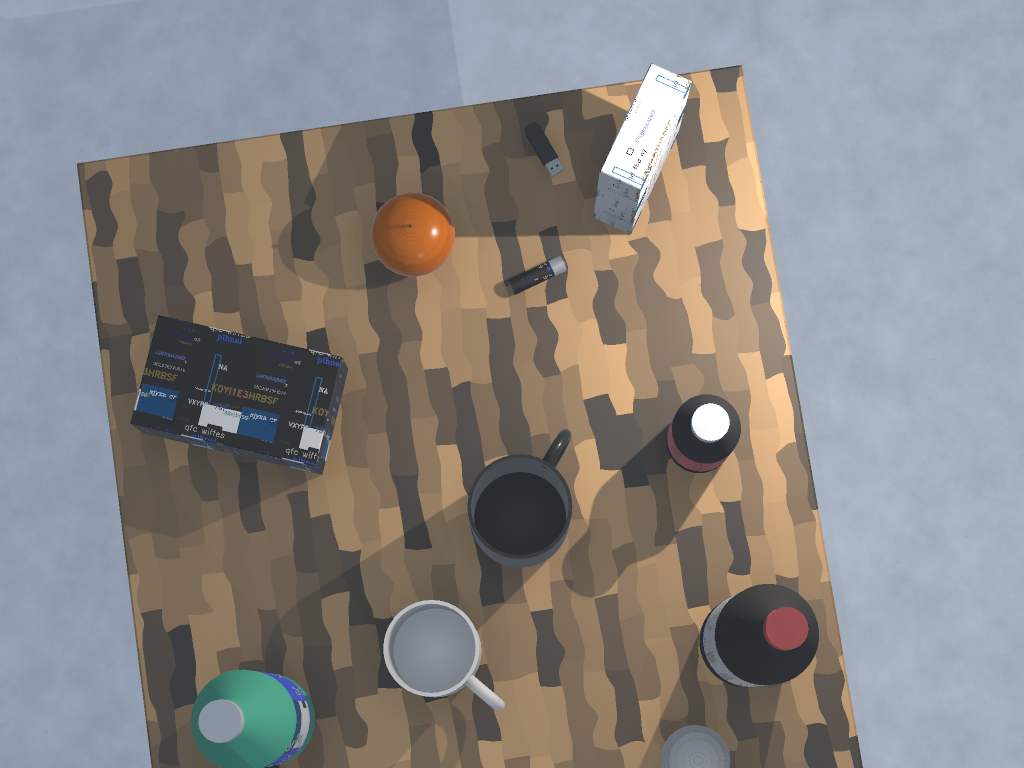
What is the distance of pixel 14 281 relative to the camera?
9.291 ft

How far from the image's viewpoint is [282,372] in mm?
1795

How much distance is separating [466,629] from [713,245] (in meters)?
0.39

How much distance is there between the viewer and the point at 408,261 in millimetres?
1820

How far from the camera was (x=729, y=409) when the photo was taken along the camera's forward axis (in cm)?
176.2

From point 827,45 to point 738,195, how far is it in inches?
41.49

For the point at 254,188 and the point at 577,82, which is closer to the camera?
the point at 254,188

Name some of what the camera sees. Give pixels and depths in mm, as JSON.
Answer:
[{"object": "battery", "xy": [537, 275], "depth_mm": 1859}]

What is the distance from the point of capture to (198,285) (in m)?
1.87

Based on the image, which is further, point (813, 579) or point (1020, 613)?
point (1020, 613)

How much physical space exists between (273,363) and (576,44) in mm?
1197

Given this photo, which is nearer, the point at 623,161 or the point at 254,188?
the point at 623,161

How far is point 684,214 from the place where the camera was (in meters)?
1.88

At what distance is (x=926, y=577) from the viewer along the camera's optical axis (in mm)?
2767

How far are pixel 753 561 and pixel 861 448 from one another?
38.99 inches

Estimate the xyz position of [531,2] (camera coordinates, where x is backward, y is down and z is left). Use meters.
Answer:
(-2.884, -0.507, -0.026)

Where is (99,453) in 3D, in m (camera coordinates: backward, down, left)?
(-2.798, 0.090, 0.532)

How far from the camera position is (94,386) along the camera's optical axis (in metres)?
2.81
